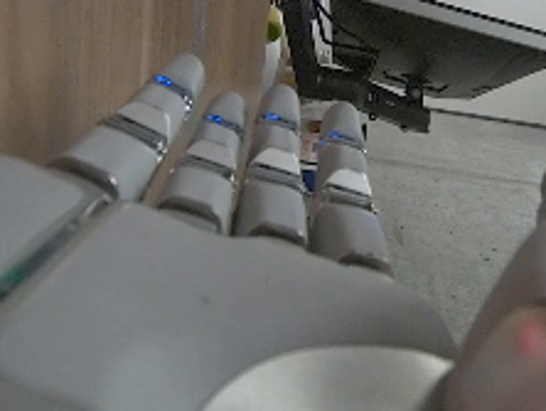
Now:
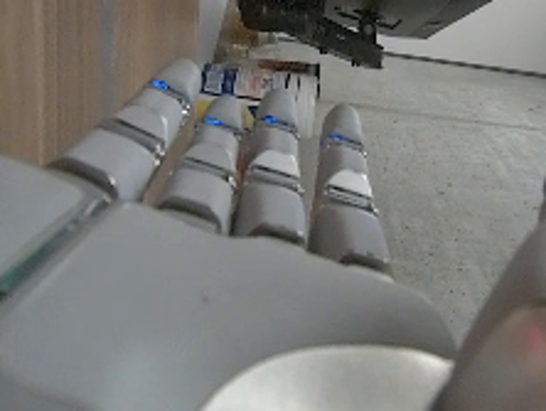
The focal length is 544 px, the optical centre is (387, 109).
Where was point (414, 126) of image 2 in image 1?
[456, 186]
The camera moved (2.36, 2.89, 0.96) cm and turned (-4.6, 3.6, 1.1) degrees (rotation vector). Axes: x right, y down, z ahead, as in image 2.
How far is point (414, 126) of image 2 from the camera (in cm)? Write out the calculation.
In image 1: (456, 186)
Lens distortion: small, but non-square pixels can throw off triangulation
Depth ≈ 162.3 cm
